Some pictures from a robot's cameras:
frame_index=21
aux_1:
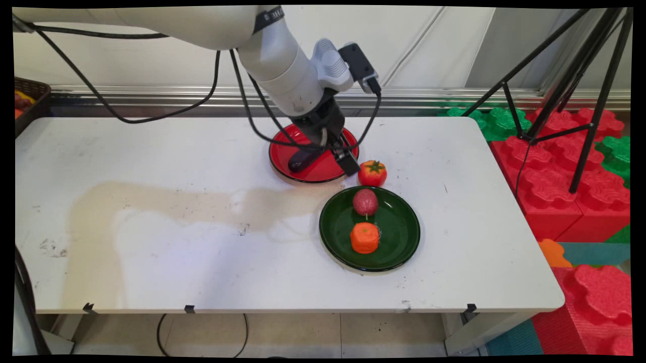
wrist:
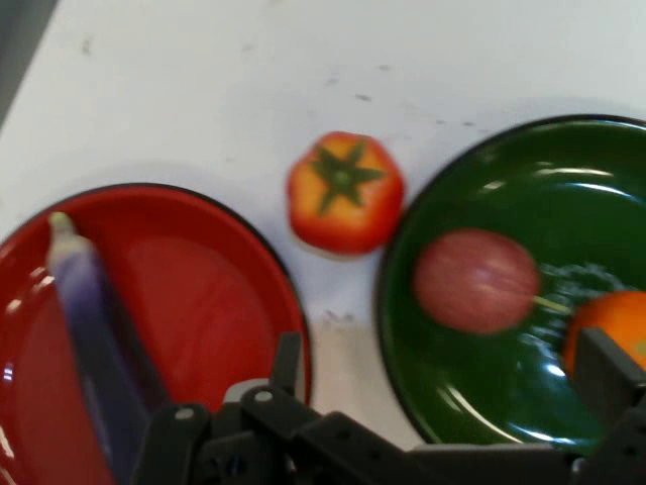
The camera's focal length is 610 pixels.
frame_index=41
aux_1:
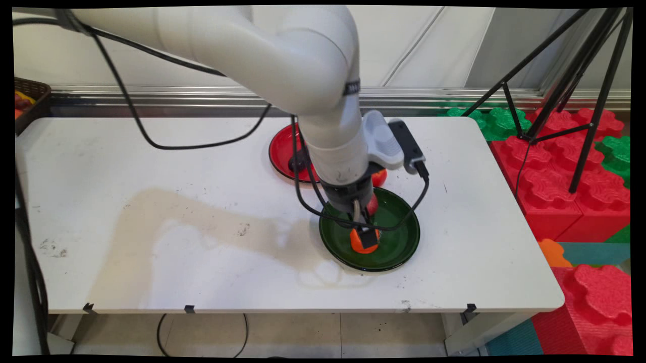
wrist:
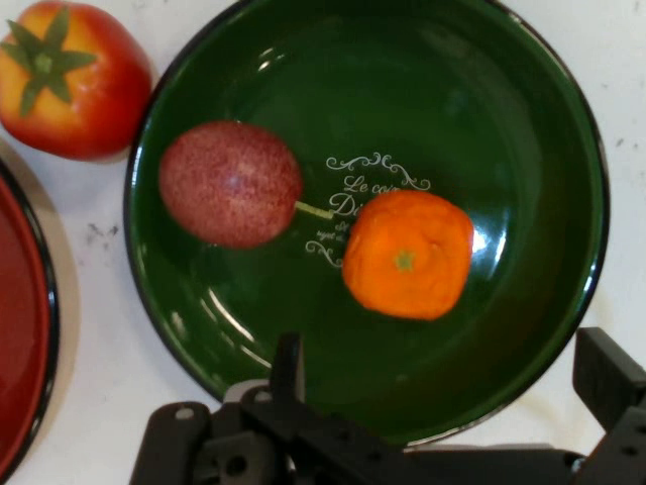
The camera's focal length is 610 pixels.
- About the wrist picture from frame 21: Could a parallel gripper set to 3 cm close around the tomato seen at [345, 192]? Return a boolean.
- False
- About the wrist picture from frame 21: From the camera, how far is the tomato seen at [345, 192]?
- ~34.5 cm
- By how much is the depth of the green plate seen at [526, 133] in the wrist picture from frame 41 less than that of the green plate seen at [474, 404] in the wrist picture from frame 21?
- 6.3 cm
